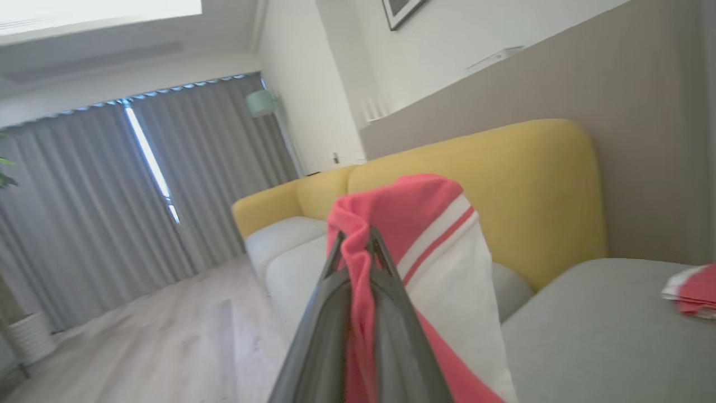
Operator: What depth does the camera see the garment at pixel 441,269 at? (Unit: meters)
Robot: ~0.134m
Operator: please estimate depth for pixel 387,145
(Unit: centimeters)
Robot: ~168.0cm
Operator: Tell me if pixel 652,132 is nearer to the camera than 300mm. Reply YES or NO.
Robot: NO
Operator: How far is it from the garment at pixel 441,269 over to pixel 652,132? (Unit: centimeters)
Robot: ~88.4cm
